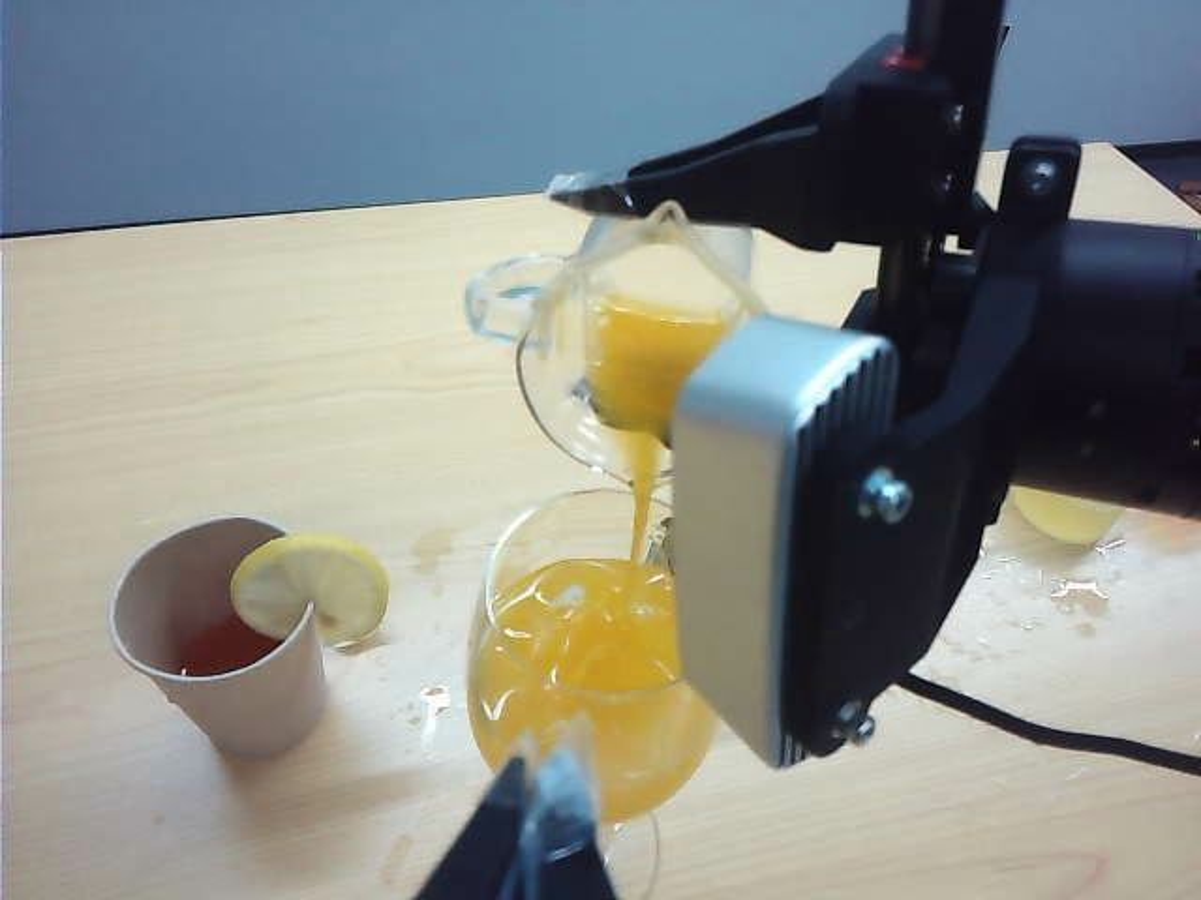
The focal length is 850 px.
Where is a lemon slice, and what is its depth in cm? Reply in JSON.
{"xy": [310, 584], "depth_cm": 33.1}
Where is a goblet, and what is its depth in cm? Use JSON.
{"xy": [592, 647], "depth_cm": 24.1}
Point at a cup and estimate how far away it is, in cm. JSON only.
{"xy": [627, 347], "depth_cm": 19.9}
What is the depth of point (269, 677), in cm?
32.4
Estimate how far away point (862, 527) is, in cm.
11.5
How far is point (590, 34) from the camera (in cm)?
169.6
